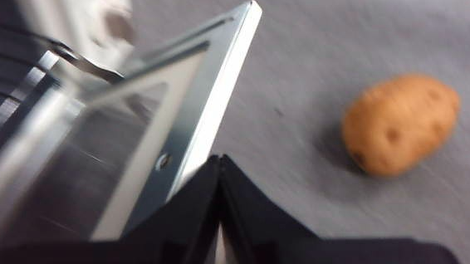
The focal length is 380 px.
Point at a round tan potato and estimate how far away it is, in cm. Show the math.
Pixel: (401, 118)
Edges: (351, 156), (447, 85)
Size in pixels = √((447 − 351)² + (156 − 85)²) = 119 px
True size ≈ 8.5 cm
Depth = focal length × true size / size in pixels = 380 × 8.5 / 119 = 27.1 cm
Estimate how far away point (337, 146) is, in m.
0.30
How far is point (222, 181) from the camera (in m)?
0.11
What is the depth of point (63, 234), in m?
0.25
